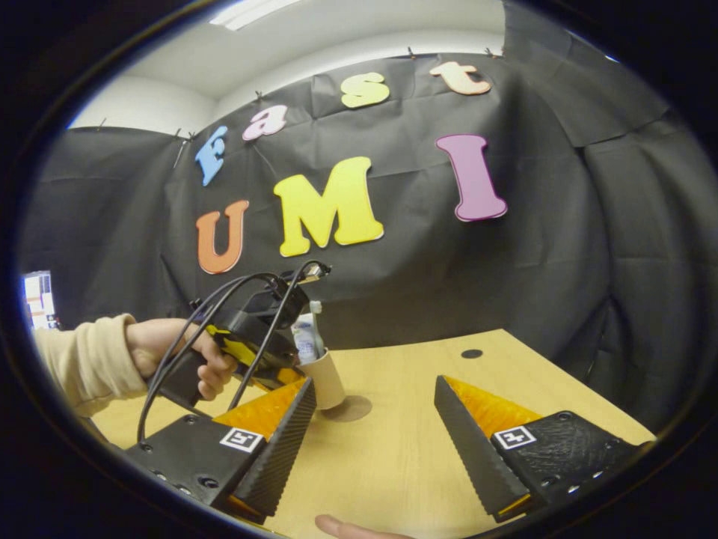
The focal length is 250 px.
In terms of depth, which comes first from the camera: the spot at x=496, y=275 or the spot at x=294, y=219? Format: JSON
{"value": "spot at x=496, y=275"}

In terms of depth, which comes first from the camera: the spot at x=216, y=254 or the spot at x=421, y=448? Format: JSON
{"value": "spot at x=421, y=448"}

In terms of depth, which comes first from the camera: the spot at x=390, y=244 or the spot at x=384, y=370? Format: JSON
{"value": "spot at x=384, y=370"}

